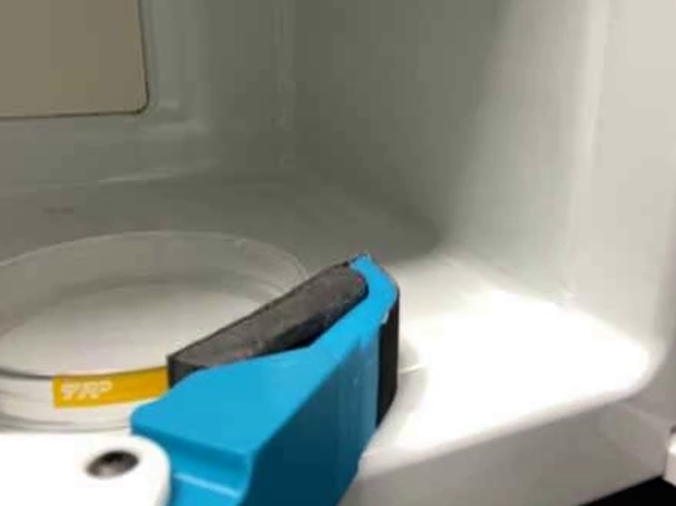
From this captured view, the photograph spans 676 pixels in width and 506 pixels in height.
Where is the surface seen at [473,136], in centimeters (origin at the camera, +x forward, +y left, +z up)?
(24.0, -4.7, 4.1)

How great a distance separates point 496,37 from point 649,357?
0.106 m

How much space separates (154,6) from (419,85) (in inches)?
6.35

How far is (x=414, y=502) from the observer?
160mm

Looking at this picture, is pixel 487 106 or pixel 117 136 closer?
pixel 487 106

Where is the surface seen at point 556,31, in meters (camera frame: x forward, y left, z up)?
(0.189, -0.060, 0.061)

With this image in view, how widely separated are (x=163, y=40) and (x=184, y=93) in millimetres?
29

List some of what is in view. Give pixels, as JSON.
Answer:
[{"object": "clear petri dish", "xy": [107, 311]}]

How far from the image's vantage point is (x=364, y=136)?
32.4 cm

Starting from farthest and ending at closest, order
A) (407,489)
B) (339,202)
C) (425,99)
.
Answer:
(339,202) → (425,99) → (407,489)

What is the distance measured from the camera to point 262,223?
30.4 centimetres

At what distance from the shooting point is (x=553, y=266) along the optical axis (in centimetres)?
21.1

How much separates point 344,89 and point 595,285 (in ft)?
0.585

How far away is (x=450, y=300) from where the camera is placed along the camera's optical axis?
8.97 inches

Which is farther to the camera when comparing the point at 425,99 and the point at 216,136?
the point at 216,136

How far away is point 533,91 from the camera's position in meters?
0.203

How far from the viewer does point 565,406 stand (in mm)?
175

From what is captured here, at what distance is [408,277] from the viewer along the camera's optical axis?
245mm
